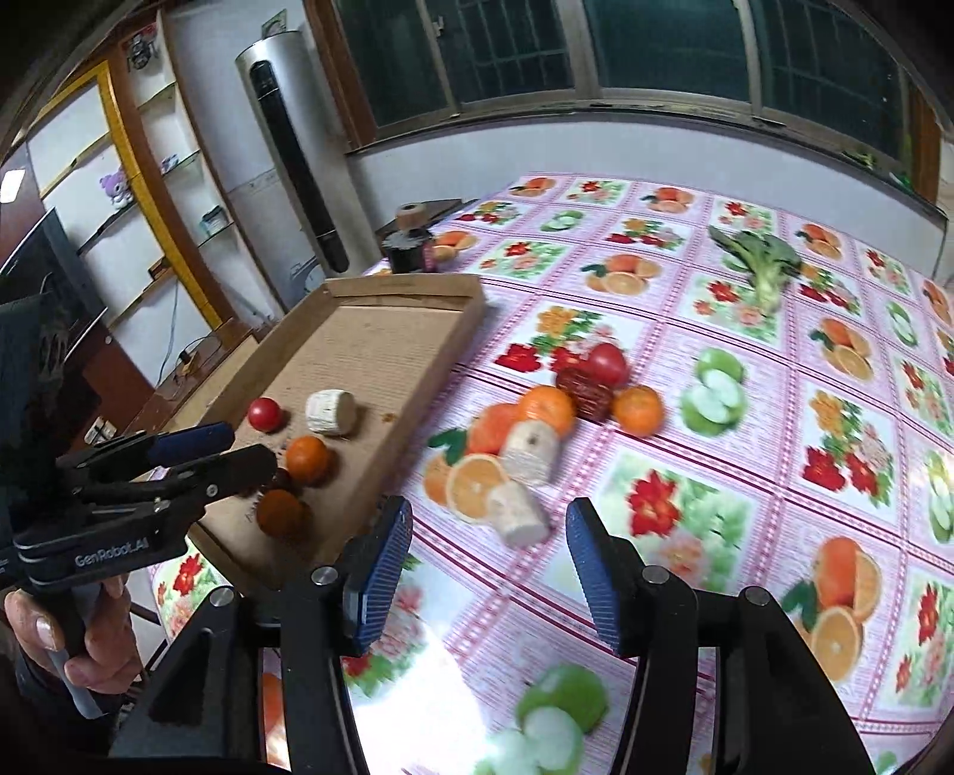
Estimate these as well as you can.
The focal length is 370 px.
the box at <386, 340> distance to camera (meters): 0.34
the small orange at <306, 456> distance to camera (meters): 0.23
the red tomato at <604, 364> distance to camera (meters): 0.24
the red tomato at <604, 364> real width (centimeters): 3
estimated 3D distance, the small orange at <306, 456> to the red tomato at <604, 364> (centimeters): 21
